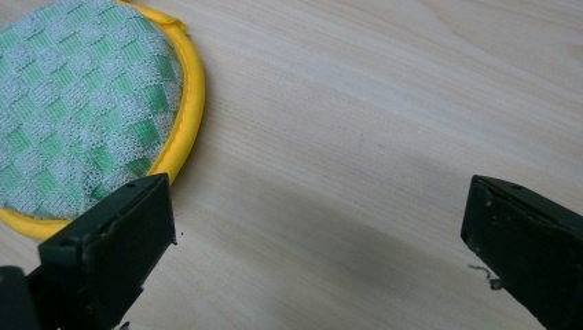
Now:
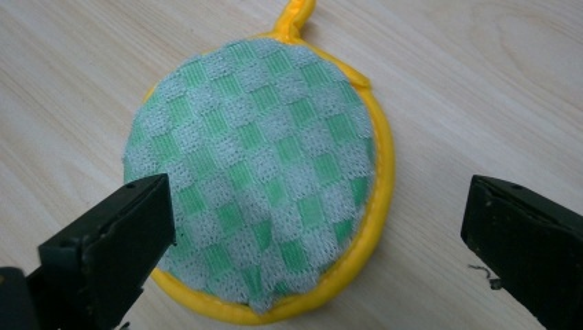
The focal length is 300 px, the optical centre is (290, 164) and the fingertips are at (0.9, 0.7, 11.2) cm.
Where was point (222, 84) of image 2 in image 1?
[35, 41]
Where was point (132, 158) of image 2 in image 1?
out of view
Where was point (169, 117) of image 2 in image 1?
out of view
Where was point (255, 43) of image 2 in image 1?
[60, 3]
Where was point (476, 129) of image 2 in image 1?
[279, 42]
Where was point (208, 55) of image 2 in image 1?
[19, 20]
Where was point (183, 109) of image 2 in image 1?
[3, 68]
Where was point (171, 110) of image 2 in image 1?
out of view
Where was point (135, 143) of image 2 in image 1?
out of view
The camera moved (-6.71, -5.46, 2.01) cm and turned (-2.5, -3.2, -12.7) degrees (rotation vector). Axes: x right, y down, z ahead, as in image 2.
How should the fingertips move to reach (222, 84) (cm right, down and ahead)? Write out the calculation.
Same point in image 1: (35, 41)
Lens distortion: small
With the camera's turn undone = (35, 41) rotated by (2.5, 3.2, 12.7) degrees = (91, -20)
Parallax in x = 91 - 222 = -131 px
Pixels from centre = 91 - 290 = -199 px
Depth = (focal length · move right - pixels from centre · move ahead) / parallax = (300 · (-6.71) - (-199) · 2.01) / (-131) = (-2013 - (-399.99)) / (-131) = -1613.01 / (-131) = 12.3 cm
Right of the camera = (x - centre x) · depth / focal length = (222 - 290) · 12.3 / 300 = -2.8 cm
Down from the camera = (y - centre y) · depth / focal length = (84 - 164) · 12.3 / 300 = -3.3 cm
Offset = (right, down, depth) - fingertips = (-2.8, -3.3, 12.3) - (0.9, 0.7, 11.2) = (-3.7, -4.0, 1.1) cm
Between the fingers? no
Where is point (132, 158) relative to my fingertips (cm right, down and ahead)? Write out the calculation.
Same point in image 1: out of view, so can't triangulate
Estimated depth ≈ 11.9 cm
Right of the camera = (x - centre x) · depth / focal length = (132 - 290) · 11.9 / 300 = -6.3 cm
Down from the camera = (y - centre y) · depth / focal length = (158 - 164) · 11.9 / 300 = -0.2 cm
Offset = (right, down, depth) - fingertips = (-6.3, -0.2, 11.9) - (0.9, 0.7, 11.2) = (-7.2, -0.9, 0.7) cm
Between the fingers? no
